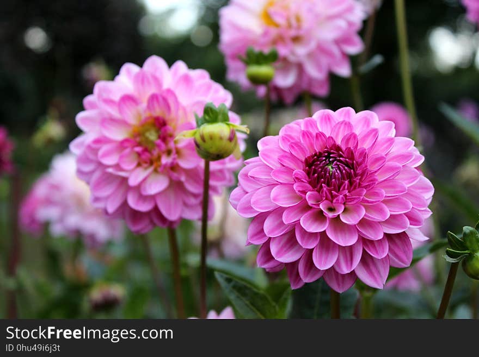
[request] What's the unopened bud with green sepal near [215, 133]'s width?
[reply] Around 0.023m across.
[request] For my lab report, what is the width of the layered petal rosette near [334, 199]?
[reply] I'd say 0.093m.
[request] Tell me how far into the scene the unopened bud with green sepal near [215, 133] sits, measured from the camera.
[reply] Roughly 0.401m.
